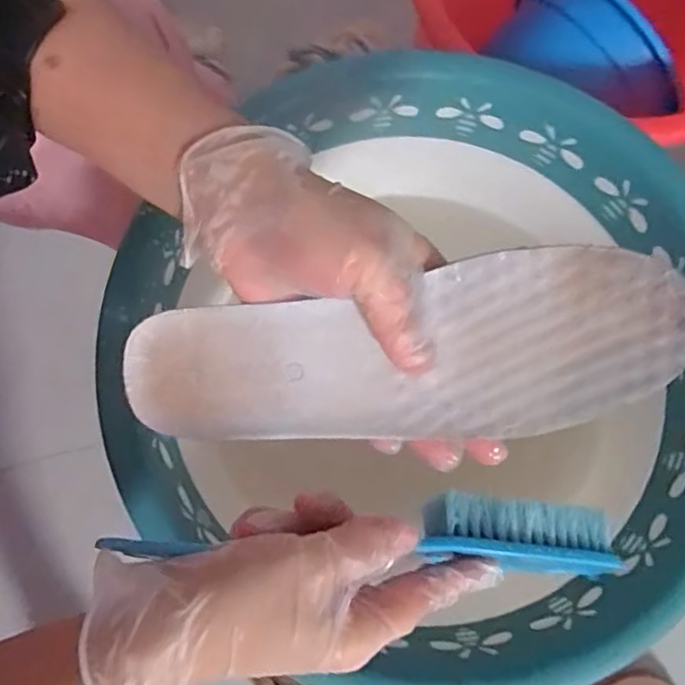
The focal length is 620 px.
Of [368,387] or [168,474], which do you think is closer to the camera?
[368,387]

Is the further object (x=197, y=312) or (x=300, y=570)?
(x=197, y=312)

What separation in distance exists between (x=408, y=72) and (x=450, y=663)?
34.6 centimetres

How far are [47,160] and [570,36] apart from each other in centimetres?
47.2

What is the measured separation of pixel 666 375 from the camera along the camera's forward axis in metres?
0.243

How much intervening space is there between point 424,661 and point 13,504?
557 mm

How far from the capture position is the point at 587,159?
16.23 inches

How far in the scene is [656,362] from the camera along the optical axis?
9.62 inches

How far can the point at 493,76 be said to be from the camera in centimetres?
39.5

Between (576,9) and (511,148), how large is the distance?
0.234m

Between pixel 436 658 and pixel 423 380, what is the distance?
0.163 m

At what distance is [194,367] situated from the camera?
0.280 meters

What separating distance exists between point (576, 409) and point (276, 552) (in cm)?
13.4

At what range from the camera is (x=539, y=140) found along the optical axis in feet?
1.378

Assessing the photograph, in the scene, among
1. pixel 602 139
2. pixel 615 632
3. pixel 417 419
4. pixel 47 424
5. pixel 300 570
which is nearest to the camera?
pixel 300 570

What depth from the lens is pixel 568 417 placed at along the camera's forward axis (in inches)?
10.27

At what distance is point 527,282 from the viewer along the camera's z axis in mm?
252

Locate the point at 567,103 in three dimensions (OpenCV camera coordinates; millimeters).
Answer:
(137, -147, 393)

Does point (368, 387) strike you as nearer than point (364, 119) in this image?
Yes

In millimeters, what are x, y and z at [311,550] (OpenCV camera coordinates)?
(-13, 82, 245)

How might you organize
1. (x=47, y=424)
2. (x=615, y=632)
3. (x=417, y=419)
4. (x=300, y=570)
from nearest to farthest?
(x=300, y=570), (x=417, y=419), (x=615, y=632), (x=47, y=424)

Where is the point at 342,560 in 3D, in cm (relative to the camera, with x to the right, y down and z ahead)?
(-0.1, 8.6, 24.7)

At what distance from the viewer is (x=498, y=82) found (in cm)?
39.6
